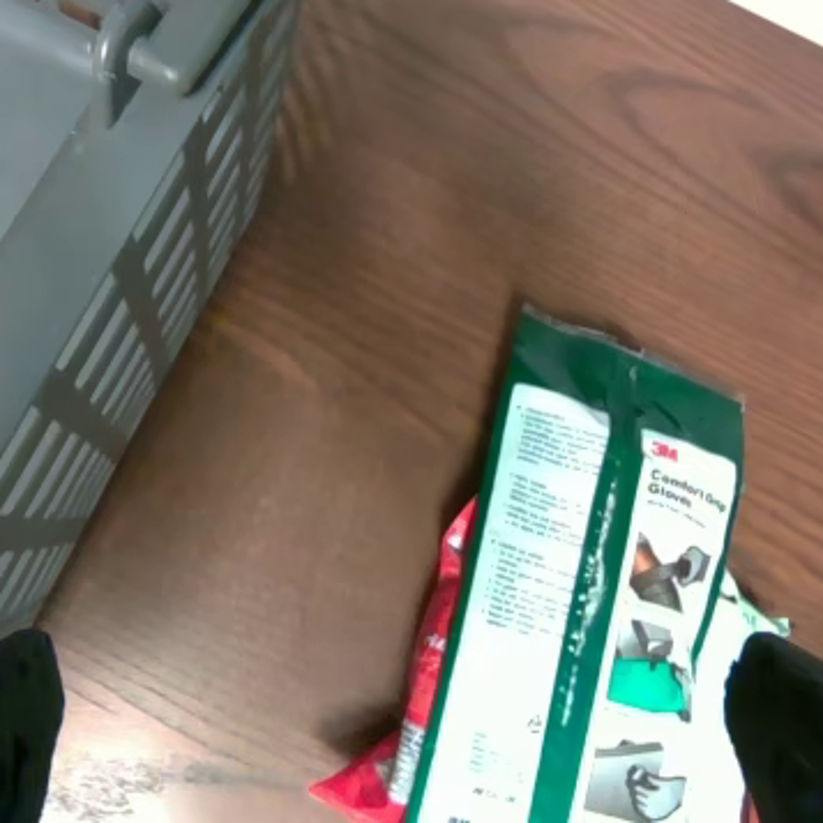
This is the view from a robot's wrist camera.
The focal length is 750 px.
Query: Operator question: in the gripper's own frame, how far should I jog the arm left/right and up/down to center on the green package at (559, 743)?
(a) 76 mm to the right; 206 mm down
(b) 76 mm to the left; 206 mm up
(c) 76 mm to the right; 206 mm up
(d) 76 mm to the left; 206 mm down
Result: a
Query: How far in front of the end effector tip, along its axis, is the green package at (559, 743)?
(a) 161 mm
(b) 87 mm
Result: a
